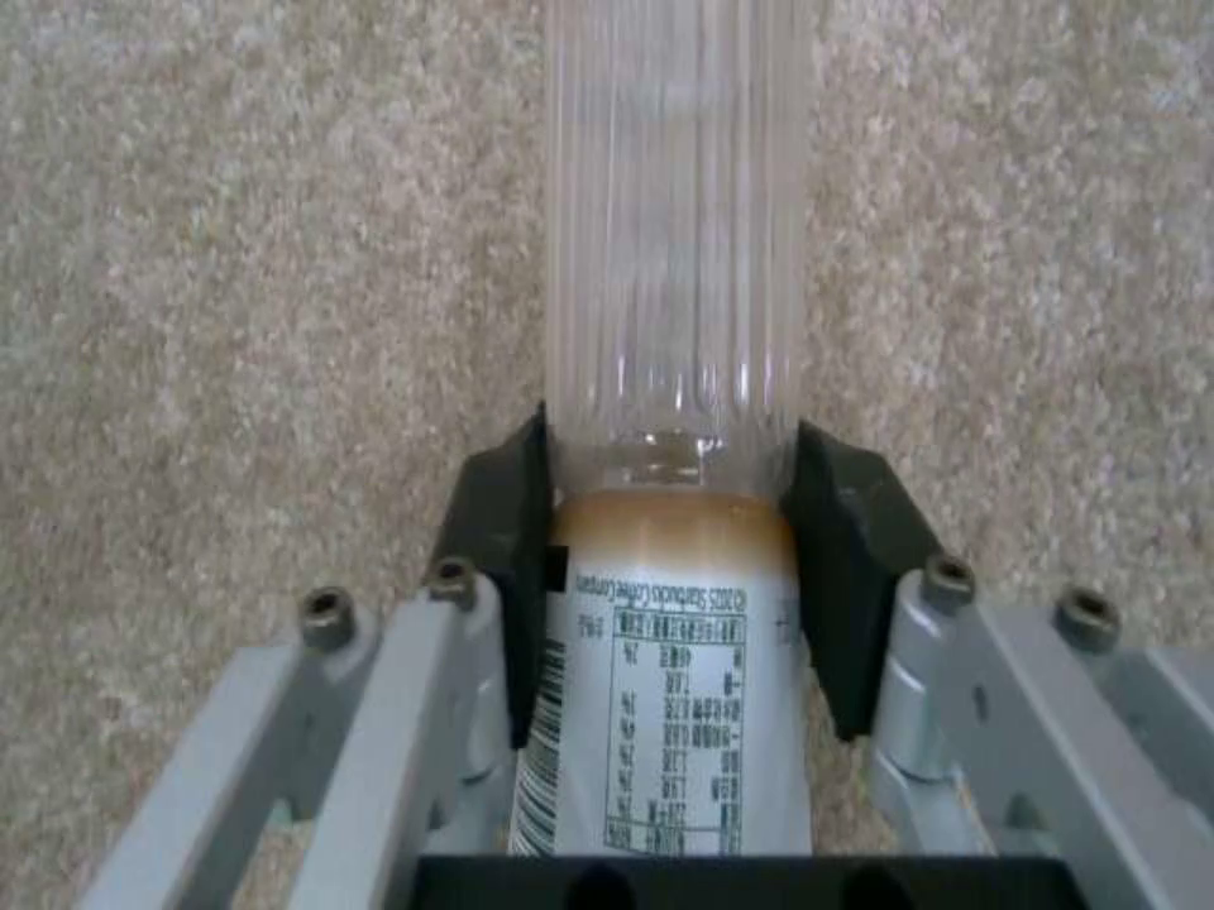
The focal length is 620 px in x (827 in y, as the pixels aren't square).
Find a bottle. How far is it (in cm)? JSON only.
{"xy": [664, 750], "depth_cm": 9.6}
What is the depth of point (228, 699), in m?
0.07
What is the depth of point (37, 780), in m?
0.14
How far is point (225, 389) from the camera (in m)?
0.15
